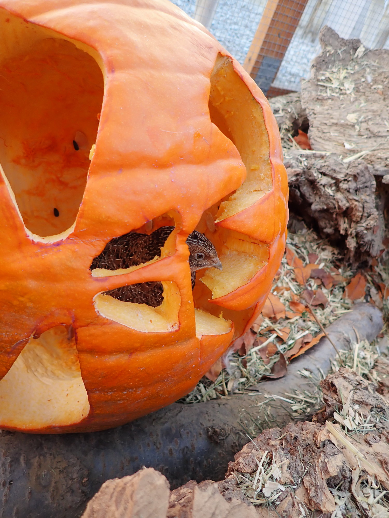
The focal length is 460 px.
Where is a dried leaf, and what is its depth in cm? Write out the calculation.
Pixel: (308, 345)
Edges: (289, 359), (324, 333)
Span in pixels = sqrt((324 - 289)^2 + (359 - 333)^2) = 44 px
Physical span: about 5.0 cm
Depth = focal length * physical span / span in pixels = 460 * 5.0 / 44 = 52.3 cm
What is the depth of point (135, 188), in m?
0.297
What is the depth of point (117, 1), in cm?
32.2
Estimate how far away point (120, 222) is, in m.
0.296
